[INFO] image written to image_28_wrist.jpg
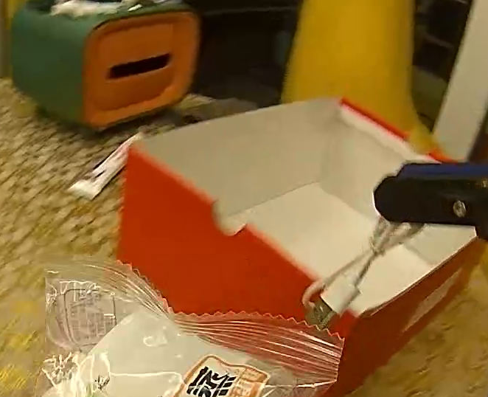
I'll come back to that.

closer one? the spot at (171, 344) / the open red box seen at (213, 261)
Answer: The spot at (171, 344)
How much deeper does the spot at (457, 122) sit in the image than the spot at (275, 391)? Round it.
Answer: 106 centimetres
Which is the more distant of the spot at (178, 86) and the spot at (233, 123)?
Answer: The spot at (178, 86)
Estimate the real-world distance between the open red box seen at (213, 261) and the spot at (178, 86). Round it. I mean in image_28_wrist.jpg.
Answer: 39 centimetres
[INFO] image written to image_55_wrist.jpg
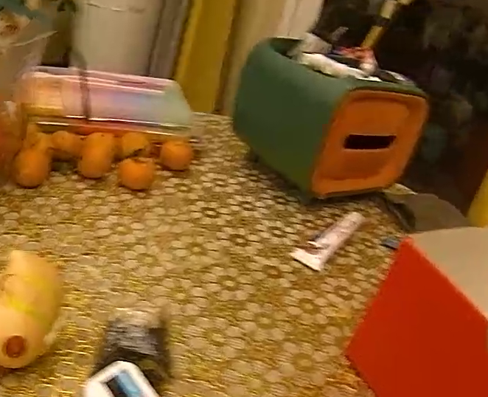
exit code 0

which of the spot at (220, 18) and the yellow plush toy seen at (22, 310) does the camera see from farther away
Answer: The spot at (220, 18)
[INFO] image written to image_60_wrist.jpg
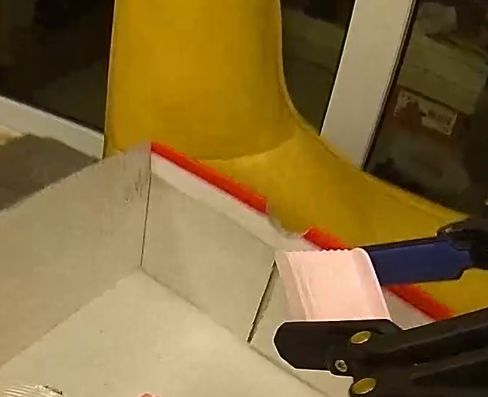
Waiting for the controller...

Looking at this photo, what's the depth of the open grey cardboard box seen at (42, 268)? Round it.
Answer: 30 centimetres
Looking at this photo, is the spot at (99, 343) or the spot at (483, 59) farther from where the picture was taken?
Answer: The spot at (483, 59)
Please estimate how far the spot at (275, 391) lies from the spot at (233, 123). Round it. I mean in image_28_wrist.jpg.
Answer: 37 centimetres
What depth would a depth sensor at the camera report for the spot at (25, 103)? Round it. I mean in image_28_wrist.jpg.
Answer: 68 centimetres
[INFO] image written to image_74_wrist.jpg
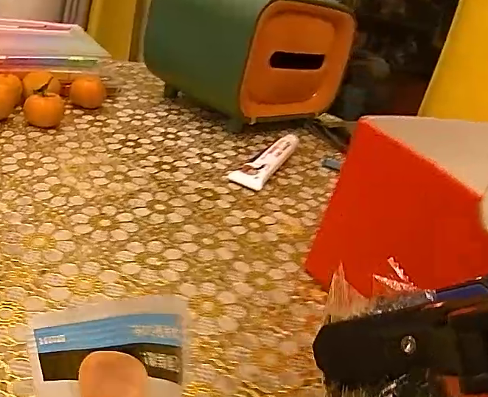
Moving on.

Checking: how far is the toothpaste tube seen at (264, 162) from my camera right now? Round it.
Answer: 48 centimetres
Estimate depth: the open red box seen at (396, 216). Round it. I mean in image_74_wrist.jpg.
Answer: 31 centimetres
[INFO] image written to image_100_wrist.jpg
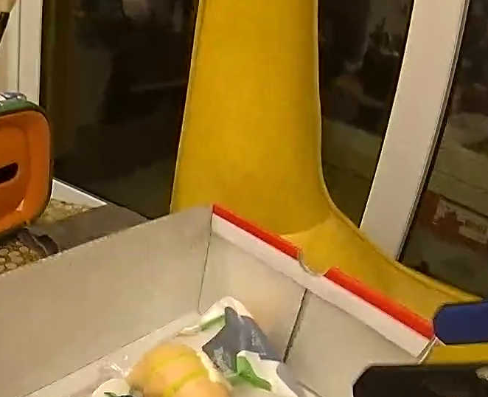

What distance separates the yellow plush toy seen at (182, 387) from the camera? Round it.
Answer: 30 centimetres
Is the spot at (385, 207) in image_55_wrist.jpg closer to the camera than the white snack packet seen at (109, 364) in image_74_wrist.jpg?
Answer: No
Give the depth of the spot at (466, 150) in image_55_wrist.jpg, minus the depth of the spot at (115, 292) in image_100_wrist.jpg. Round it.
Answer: 219 centimetres
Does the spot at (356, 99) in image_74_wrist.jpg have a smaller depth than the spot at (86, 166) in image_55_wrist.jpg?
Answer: No
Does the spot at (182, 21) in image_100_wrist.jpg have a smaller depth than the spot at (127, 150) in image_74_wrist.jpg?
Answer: No
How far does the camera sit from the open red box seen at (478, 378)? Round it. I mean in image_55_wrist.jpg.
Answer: 31 centimetres
